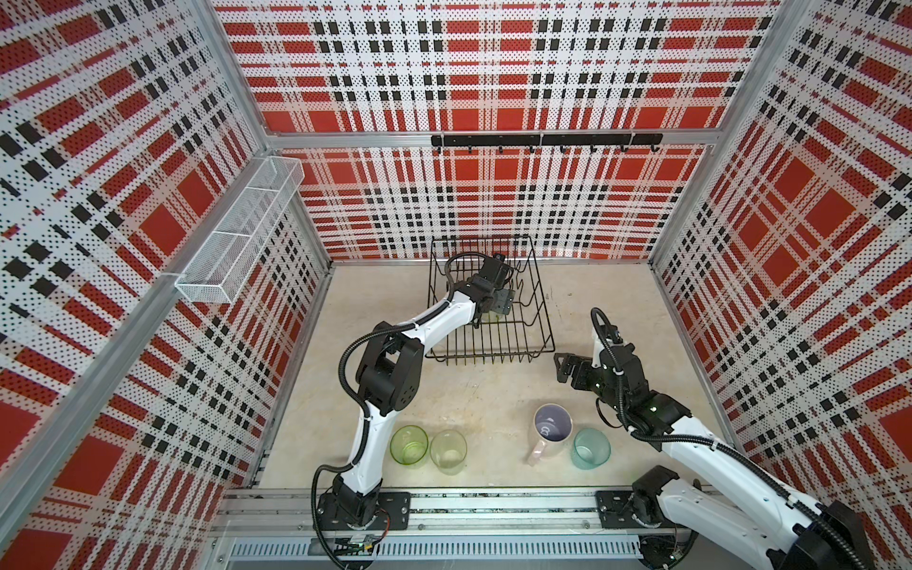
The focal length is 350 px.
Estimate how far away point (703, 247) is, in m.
1.018
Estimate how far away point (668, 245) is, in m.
1.179
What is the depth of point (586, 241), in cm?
124.2
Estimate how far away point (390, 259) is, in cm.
128.8
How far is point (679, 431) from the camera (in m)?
0.539
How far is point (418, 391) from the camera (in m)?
0.609
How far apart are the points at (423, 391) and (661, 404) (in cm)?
57.3
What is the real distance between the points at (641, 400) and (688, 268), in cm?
66.8
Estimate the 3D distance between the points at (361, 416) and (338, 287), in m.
0.683
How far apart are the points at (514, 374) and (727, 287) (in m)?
0.614
